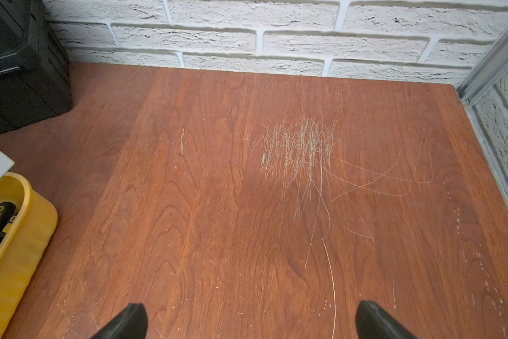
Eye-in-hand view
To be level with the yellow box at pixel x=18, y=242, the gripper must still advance 13.2 centimetres.
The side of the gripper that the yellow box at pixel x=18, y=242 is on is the left.
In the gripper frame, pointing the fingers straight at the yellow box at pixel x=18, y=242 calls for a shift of 26.4 centimetres to the left and 7.1 centimetres down.
